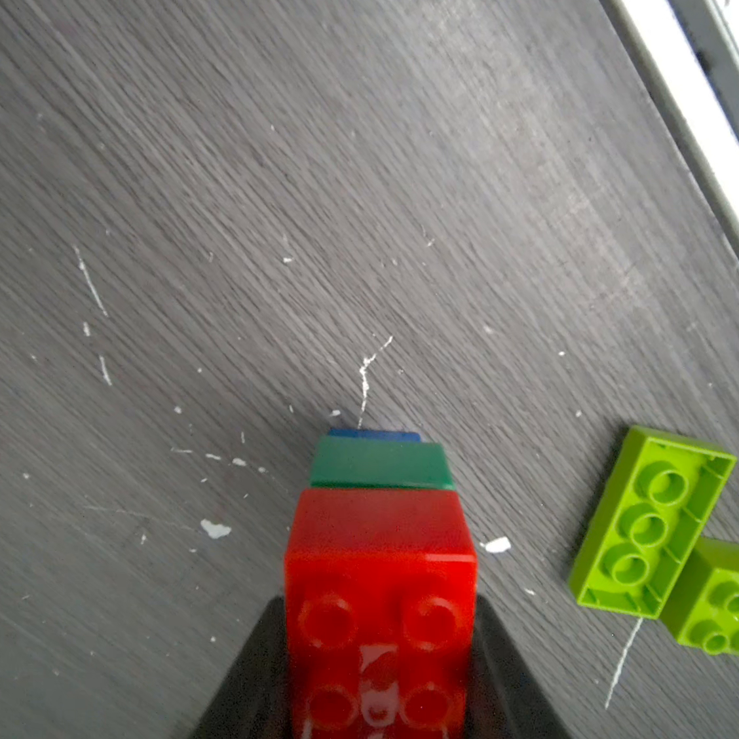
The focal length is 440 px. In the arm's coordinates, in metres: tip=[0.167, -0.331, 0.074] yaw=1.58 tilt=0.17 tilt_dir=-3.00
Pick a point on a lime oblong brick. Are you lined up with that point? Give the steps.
Lime oblong brick: pixel (669, 475)
Going straight down, the gripper lands at: (369, 624)
Gap right in the image: about 0.102 m
Gap up in the image: about -0.001 m
Image right, in the arm's axes = (cos(yaw), sin(yaw)) = (cos(1.58), sin(1.58)) = (-0.009, 1.000)
Image up, in the arm's axes = (-sin(yaw), cos(yaw)) = (-1.000, -0.009)
Move = gap right * image right + gap up * image up = 0.102 * (-0.009, 1.000) + (-0.001) * (-1.000, -0.009) = (0.000, 0.102) m
New position = tip + move = (0.167, -0.331) + (0.000, 0.102) = (0.167, -0.229) m
Length of the move = sqrt(0.000^2 + 0.102^2) = 0.102 m
Lined up (within 0.02 m)? 0.102 >= 0.02, so no
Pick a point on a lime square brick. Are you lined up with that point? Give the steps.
Lime square brick: pixel (731, 598)
Going straight down, the gripper lands at: (369, 624)
Gap right in the image: about 0.120 m
Gap up in the image: about -0.035 m, after correcting for the viewing angle (in raw pixels, the point is above the landing spot)
Image right, in the arm's axes = (cos(yaw), sin(yaw)) = (cos(1.58), sin(1.58)) = (-0.009, 1.000)
Image up, in the arm's axes = (-sin(yaw), cos(yaw)) = (-1.000, -0.009)
Move = gap right * image right + gap up * image up = 0.120 * (-0.009, 1.000) + (-0.035) * (-1.000, -0.009) = (0.034, 0.120) m
New position = tip + move = (0.167, -0.331) + (0.034, 0.120) = (0.201, -0.211) m
Length of the move = sqrt(0.034^2 + 0.120^2) = 0.125 m
Lined up (within 0.02 m)? 0.125 >= 0.02, so no
